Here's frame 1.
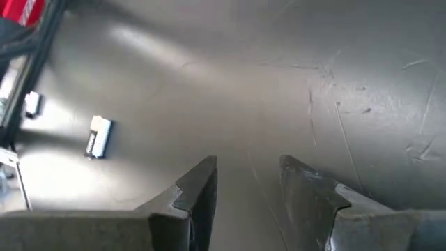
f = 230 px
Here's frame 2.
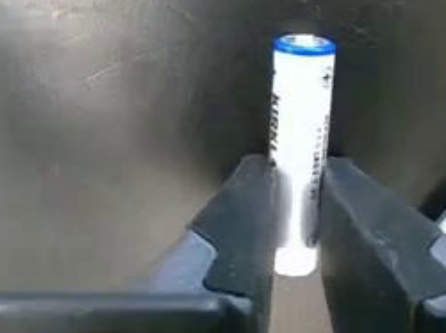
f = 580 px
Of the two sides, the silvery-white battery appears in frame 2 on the right.
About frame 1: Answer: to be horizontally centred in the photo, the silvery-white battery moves right.
